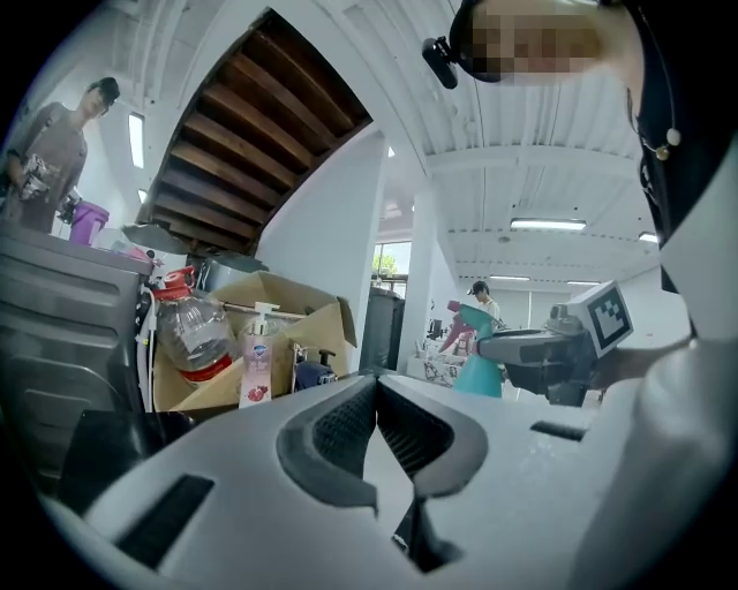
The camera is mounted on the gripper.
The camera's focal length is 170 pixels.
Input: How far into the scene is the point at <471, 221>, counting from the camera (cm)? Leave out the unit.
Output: 272.4
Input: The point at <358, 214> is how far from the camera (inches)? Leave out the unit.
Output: 47.8
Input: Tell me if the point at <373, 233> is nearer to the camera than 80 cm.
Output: no
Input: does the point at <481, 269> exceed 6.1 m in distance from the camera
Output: no
